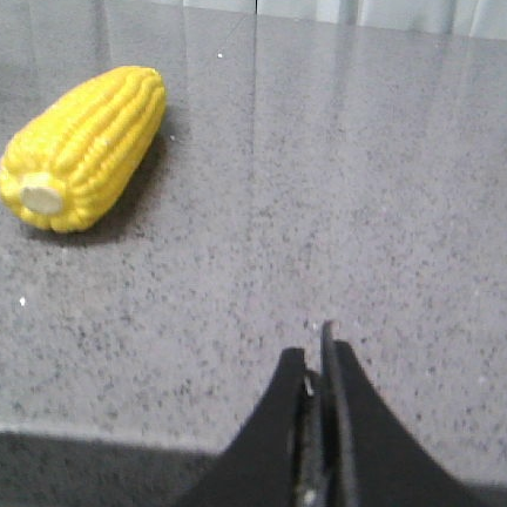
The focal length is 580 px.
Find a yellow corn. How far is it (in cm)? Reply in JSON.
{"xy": [67, 166], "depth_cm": 25.1}
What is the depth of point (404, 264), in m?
0.276
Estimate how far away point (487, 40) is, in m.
0.719
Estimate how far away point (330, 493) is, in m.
0.098
